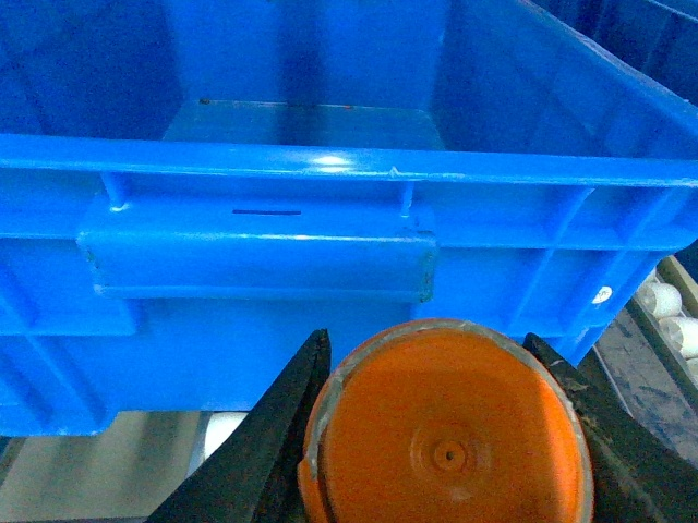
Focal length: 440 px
At what distance from the camera does the orange cap near column 447, row 437 appear (cm)? Digits only.
6.6

At what distance from the camera does the spot at pixel column 653, row 455 appear (cm)? Digits only.
6.4

At what distance from the camera does the spot at pixel column 244, row 500 appear (cm)? Digits only.
5.8

At what distance from the camera does the spot at pixel column 414, row 19 appear (cm)? Digits only.
46.2

At what distance from the camera does the spot at pixel column 221, row 183 appear (cm)? Digits only.
12.6

At what distance from the camera does the spot at pixel column 5, row 268 appear (cm)? Digits only.
14.0

